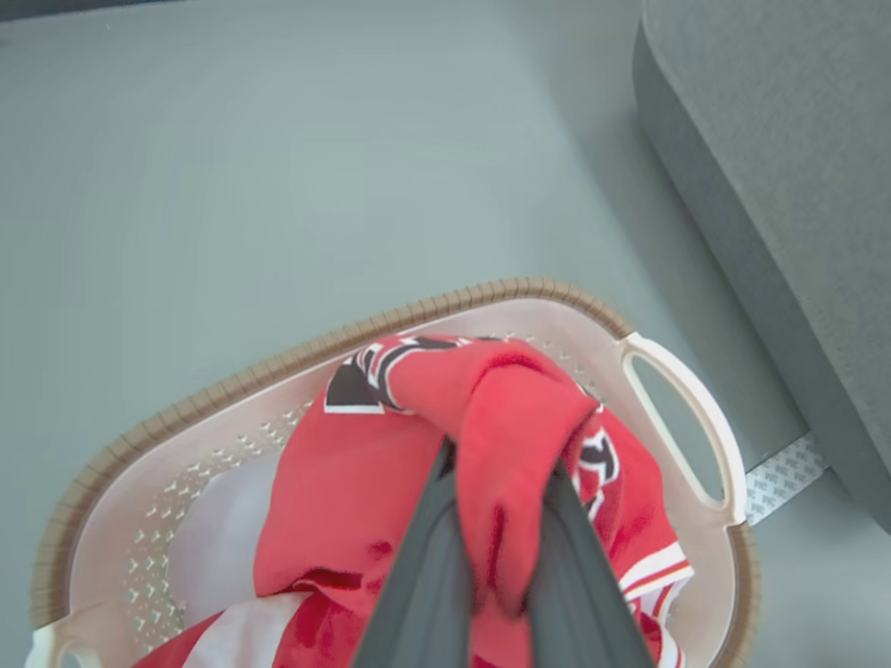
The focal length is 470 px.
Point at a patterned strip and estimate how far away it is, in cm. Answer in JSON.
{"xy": [785, 476], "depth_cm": 45.1}
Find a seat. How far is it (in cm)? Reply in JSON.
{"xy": [882, 241], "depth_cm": 28.8}
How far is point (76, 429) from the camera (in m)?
0.309
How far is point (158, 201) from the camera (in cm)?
36.8
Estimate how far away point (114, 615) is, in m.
0.215
